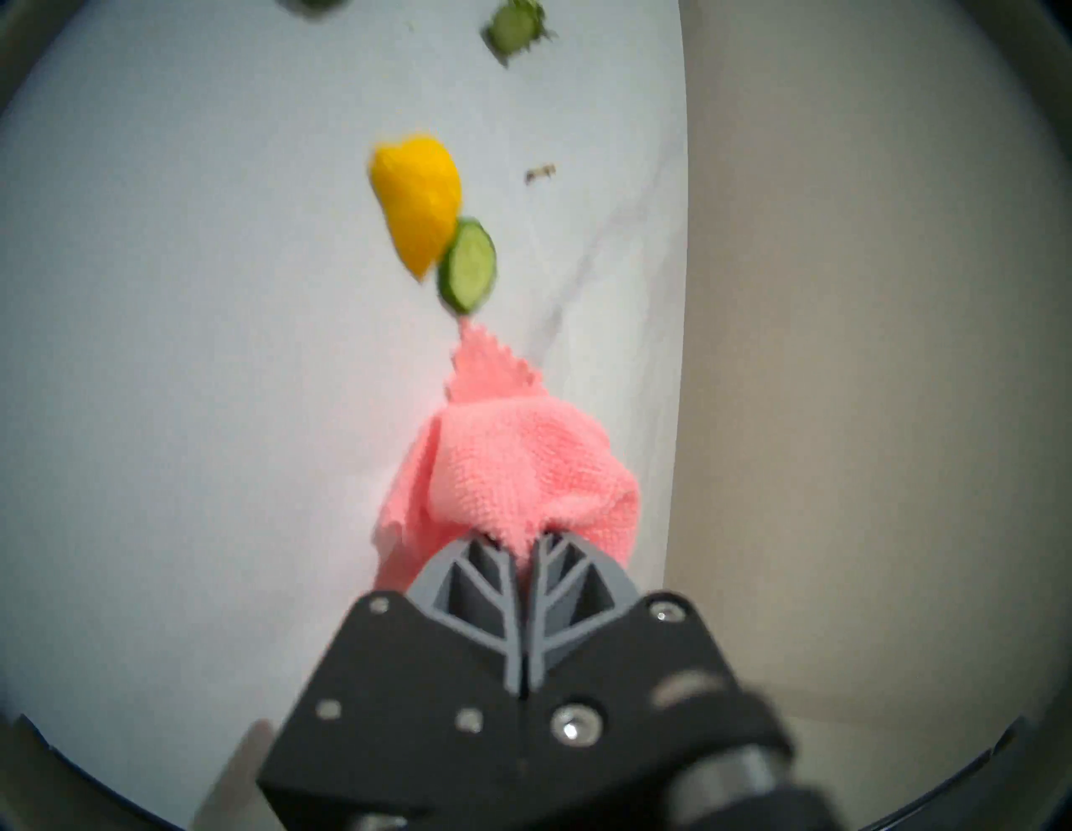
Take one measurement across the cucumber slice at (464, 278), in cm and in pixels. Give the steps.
Actual span ≈ 3.0 cm
Endpoints: (451, 309), (486, 231)
Span in the image = sqrt((486 - 451)^2 + (309 - 231)^2) = 85 px
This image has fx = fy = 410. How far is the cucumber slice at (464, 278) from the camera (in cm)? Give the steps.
Depth = focal length * actual span / span in the image = 410 * 3.0 / 85 = 14.5 cm
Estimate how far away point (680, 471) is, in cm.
91.4
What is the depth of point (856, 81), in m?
0.551
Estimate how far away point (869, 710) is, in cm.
82.6
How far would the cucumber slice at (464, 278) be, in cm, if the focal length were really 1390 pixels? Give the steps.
Depth = focal length * actual span / span in the image = 1390 * 3.0 / 85 = 49.1 cm
